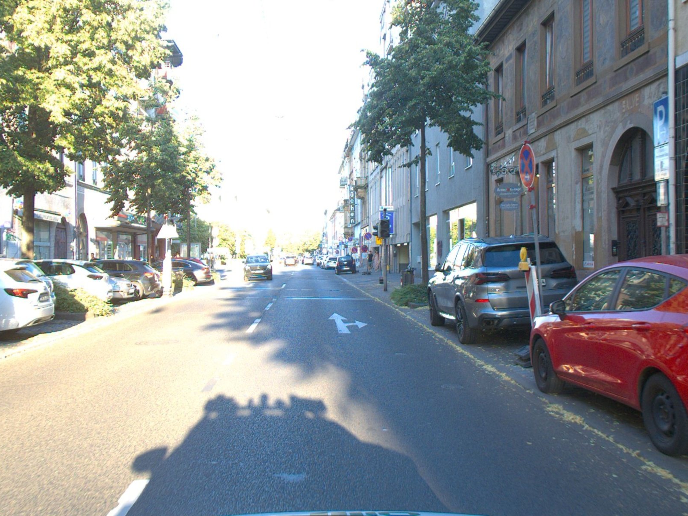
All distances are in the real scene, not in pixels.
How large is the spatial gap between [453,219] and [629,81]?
17629mm

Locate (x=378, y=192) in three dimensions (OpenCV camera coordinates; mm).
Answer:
(3190, -5732, 64038)

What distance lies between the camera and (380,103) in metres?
20.5

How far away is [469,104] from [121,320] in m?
13.0

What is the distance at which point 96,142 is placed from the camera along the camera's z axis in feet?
67.4

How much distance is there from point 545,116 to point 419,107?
12.1ft

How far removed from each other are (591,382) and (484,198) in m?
19.8

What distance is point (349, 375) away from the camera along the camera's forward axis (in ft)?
29.3

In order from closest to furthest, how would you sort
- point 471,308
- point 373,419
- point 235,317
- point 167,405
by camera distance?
point 373,419 < point 167,405 < point 471,308 < point 235,317

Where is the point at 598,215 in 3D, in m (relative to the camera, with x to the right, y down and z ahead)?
(6.00, -0.97, 16.54)

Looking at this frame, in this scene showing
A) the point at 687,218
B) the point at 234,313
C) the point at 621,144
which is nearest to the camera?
the point at 687,218

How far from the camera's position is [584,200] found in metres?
17.7

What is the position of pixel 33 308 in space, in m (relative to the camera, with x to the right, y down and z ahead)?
(-5.93, 0.91, 13.11)

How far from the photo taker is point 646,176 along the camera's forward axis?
1461 centimetres

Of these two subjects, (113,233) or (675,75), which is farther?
(113,233)

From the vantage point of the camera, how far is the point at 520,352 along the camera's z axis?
388 inches

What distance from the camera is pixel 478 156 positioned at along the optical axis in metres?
26.9

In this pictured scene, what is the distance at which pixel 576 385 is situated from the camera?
318 inches

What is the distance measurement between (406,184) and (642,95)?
107 feet

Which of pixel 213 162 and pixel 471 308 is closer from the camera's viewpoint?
pixel 471 308

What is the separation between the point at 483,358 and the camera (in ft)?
34.7

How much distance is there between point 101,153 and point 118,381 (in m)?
14.7

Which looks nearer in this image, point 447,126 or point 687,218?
point 687,218
